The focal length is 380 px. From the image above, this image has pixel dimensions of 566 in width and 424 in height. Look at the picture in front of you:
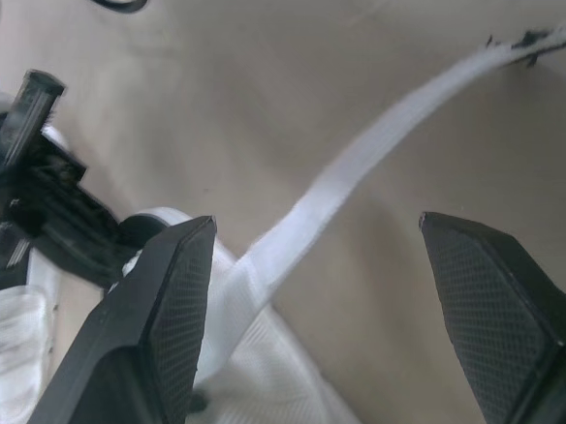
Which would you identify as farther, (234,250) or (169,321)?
(234,250)

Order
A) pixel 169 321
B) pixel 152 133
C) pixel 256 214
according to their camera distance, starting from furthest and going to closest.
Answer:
pixel 152 133 → pixel 256 214 → pixel 169 321

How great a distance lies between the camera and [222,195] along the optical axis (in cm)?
18.1

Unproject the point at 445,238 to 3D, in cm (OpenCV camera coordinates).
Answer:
(3.8, 0.6, 8.9)

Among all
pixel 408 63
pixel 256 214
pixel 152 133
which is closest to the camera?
pixel 408 63

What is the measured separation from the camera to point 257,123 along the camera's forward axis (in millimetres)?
171

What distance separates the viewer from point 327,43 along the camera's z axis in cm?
15.1

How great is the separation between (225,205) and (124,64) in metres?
0.14

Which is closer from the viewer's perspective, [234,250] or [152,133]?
[234,250]

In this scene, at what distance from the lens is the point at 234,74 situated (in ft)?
0.60

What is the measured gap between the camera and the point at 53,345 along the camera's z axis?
28.7cm

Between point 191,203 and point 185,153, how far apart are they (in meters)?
0.03

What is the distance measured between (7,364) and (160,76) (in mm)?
229

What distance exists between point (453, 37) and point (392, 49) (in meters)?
0.02

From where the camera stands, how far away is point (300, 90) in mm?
157

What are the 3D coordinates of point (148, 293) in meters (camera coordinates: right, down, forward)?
(-0.023, 0.014, 0.066)

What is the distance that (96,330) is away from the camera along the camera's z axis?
0.204ft

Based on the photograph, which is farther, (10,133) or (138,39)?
(138,39)

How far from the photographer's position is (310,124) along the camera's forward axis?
5.97 inches

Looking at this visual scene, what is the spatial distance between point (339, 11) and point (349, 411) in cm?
14.9

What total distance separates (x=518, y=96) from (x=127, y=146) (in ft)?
0.70

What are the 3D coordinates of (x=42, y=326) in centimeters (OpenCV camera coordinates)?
(-18.0, 8.6, 28.5)

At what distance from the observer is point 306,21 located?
0.520ft
